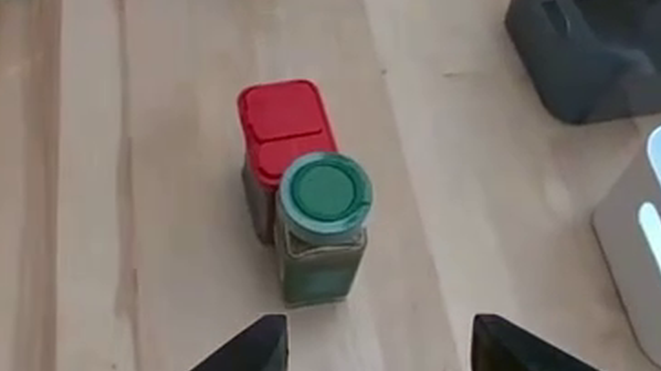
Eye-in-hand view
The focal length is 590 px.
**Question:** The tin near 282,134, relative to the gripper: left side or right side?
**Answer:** Left

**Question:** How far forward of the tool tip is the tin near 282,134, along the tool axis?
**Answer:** 8.8 inches

